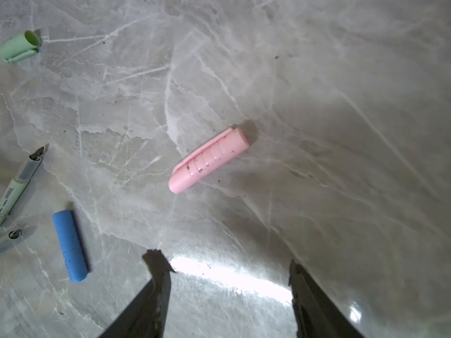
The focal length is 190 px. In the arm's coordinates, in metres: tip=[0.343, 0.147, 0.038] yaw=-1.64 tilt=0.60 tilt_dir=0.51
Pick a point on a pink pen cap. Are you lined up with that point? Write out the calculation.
Pink pen cap: at (228, 144)
Where the gripper would land, going straight down: (242, 254)
Gap right in the picture: about -0.003 m
Gap up in the picture: about 0.064 m
Picture right, in the arm's axes = (cos(yaw), sin(yaw)) = (cos(-1.64), sin(-1.64)) = (-0.069, -0.998)
Picture up, in the arm's axes = (-sin(yaw), cos(yaw)) = (0.998, -0.069)
Move = gap right * picture right + gap up * picture up = -0.003 * (-0.069, -0.998) + 0.064 * (0.998, -0.069) = (0.064, -0.001) m
Goal = tip + move = (0.343, 0.147) + (0.064, -0.001) = (0.407, 0.146) m
Length of the move = sqrt(0.064^2 + (-0.001)^2) = 0.064 m
Lined up (within 0.02 m)? 0.064 >= 0.02, so no
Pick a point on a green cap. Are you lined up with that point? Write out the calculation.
Green cap: at (17, 48)
Where the gripper would land, going straight down: (242, 254)
Gap right in the picture: about -0.222 m
Gap up in the picture: about 0.164 m
Picture right, in the arm's axes = (cos(yaw), sin(yaw)) = (cos(-1.64), sin(-1.64)) = (-0.069, -0.998)
Picture up, in the arm's axes = (-sin(yaw), cos(yaw)) = (0.998, -0.069)
Move = gap right * picture right + gap up * picture up = -0.222 * (-0.069, -0.998) + 0.164 * (0.998, -0.069) = (0.179, 0.210) m
Goal = tip + move = (0.343, 0.147) + (0.179, 0.210) = (0.522, 0.357) m
Length of the move = sqrt(0.179^2 + 0.210^2) = 0.276 m
Lined up (within 0.02 m)? 0.276 >= 0.02, so no
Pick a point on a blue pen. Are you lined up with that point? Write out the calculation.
Blue pen: at (2, 242)
Where the gripper would land, going straight down: (242, 254)
Gap right in the picture: about -0.264 m
Gap up in the picture: about -0.019 m (measured in the arm's xy plane; from this camera angle, the point appears above the landing spot)
Picture right, in the arm's axes = (cos(yaw), sin(yaw)) = (cos(-1.64), sin(-1.64)) = (-0.069, -0.998)
Picture up, in the arm's axes = (-sin(yaw), cos(yaw)) = (0.998, -0.069)
Move = gap right * picture right + gap up * picture up = -0.264 * (-0.069, -0.998) + (-0.019) * (0.998, -0.069) = (-0.001, 0.265) m
Goal = tip + move = (0.343, 0.147) + (-0.001, 0.265) = (0.342, 0.412) m
Length of the move = sqrt((-0.001)^2 + 0.265^2) = 0.265 m
Lined up (within 0.02 m)? 0.265 >= 0.02, so no
